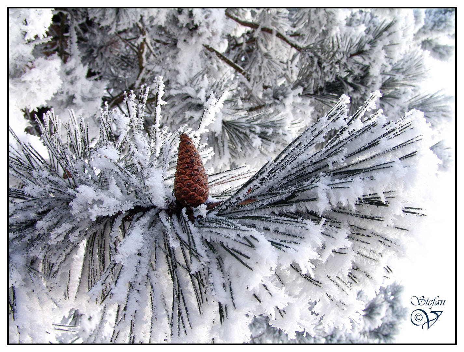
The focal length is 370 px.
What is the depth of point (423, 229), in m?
0.272
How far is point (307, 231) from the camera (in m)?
0.263
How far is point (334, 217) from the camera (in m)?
0.291
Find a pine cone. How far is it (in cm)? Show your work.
Location: (189, 175)
Edges: (185, 133), (193, 206)
Apparent size = √((193 - 185)² + (206 - 133)²) = 73 px
Physical size ≈ 6.3 cm
Distance from the camera = focal length · physical size / apparent size = 370 · 6.3 / 73 = 31.9 cm
